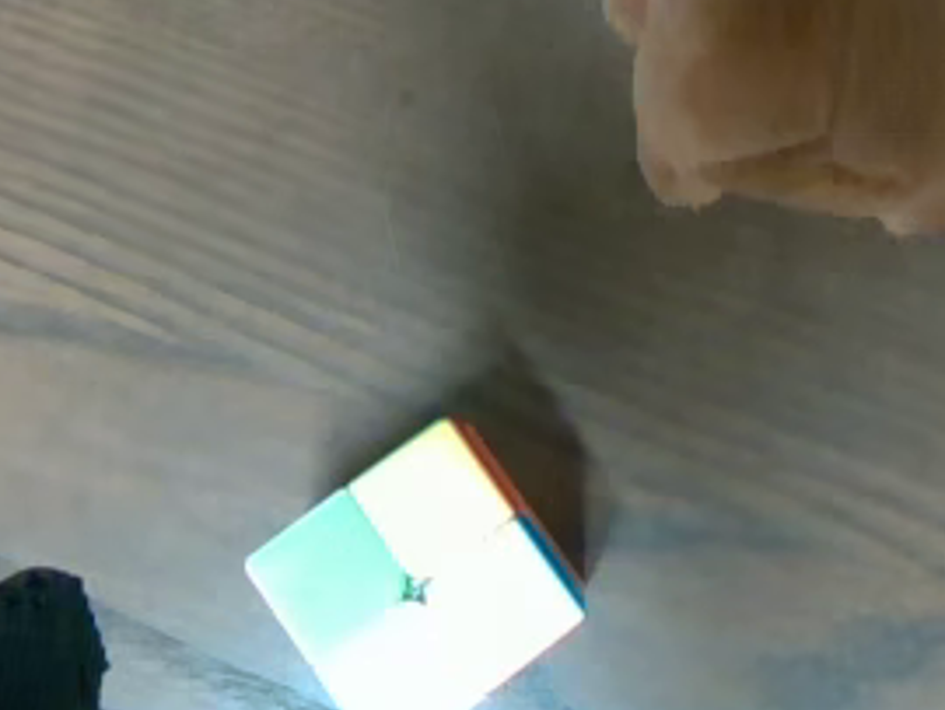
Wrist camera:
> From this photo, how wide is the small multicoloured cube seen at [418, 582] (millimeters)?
It's about 51 mm across.
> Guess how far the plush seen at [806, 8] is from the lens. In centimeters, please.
It's roughly 22.7 cm from the lens.
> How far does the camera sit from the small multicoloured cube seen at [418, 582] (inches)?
8.8 in, roughly.
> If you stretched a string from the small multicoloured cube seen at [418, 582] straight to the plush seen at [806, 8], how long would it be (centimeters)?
I get 13.7 cm.
